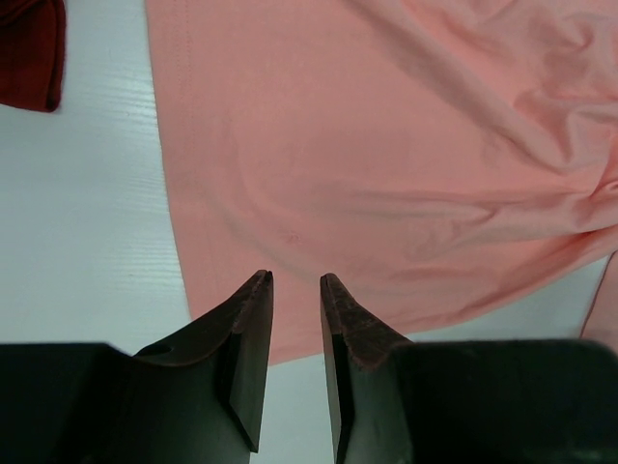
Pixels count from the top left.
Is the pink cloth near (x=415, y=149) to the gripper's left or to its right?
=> Right, no doubt.
